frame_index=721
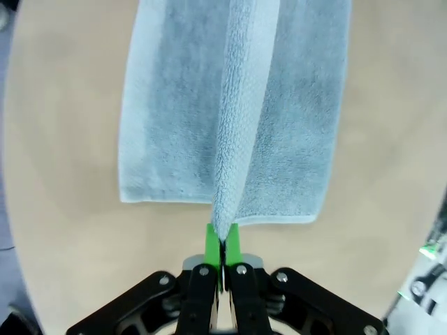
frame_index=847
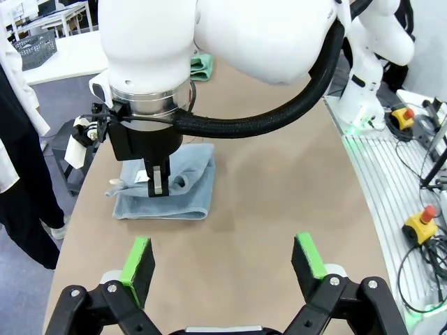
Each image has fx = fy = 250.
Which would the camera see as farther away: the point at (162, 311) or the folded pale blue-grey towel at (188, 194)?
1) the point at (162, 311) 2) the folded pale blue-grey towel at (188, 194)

2) the folded pale blue-grey towel at (188, 194)

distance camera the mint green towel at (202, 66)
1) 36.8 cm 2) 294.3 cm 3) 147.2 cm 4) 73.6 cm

4) 73.6 cm

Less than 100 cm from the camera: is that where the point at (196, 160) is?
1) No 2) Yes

2) Yes

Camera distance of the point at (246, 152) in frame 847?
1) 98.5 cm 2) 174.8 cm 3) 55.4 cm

3) 55.4 cm

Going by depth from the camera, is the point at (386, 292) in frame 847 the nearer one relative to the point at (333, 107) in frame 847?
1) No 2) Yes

2) Yes

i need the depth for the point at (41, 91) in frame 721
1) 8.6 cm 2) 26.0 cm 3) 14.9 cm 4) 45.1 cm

3) 14.9 cm

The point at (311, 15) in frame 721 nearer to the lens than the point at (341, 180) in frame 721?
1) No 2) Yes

2) Yes

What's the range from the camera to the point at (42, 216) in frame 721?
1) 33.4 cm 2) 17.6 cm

2) 17.6 cm

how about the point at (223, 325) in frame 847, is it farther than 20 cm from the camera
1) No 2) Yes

2) Yes

